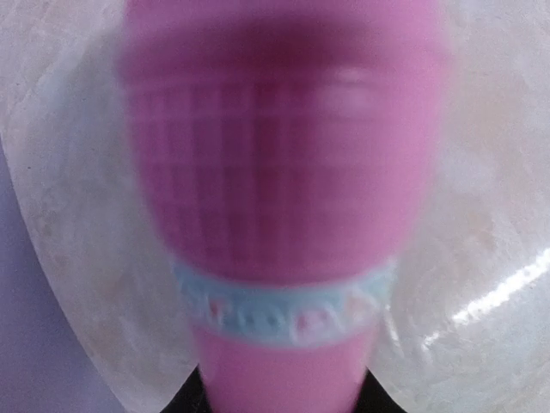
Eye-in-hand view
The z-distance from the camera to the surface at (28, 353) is 5.1 inches.
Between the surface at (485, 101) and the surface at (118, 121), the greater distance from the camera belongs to the surface at (118, 121).
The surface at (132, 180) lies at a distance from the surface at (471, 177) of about 4.8 inches.
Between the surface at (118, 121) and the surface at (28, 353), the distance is 6.2 inches.
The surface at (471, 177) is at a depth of 3.2 inches.
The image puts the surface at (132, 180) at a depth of 4.4 inches.
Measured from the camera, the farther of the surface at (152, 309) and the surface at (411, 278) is the surface at (152, 309).
